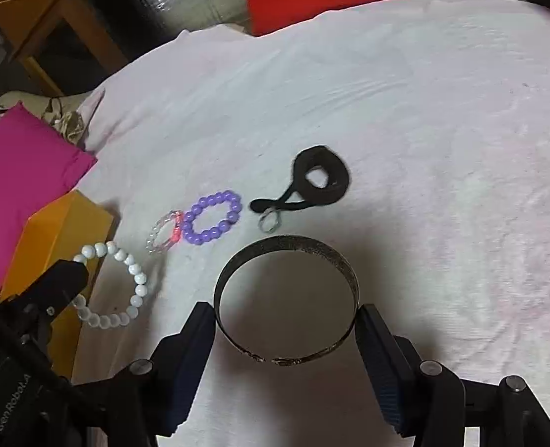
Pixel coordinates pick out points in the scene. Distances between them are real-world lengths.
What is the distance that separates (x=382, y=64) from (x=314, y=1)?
42.9 centimetres

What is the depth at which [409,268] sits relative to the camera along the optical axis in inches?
6.38

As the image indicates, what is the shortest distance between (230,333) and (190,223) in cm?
16.9

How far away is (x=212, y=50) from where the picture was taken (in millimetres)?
536

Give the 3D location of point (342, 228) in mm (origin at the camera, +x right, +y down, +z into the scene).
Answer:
(44, 4, 197)

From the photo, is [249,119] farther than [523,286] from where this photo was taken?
Yes

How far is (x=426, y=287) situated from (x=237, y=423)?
0.135 m

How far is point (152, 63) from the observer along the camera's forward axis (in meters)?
0.591

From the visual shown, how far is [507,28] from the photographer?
0.253 metres

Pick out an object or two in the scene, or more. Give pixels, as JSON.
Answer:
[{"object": "white bead bracelet", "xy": [118, 291]}, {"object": "dark metal bangle", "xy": [284, 301]}]

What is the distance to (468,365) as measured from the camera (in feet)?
0.384

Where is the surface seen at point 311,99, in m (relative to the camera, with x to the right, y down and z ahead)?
(0.038, -0.130, 0.300)

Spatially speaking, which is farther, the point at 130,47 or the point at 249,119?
the point at 130,47

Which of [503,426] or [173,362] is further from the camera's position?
[173,362]

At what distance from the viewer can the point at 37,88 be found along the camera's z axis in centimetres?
84.8

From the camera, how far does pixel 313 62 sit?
1.184ft

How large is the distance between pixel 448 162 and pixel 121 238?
13.14 inches

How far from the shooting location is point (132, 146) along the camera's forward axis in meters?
0.481
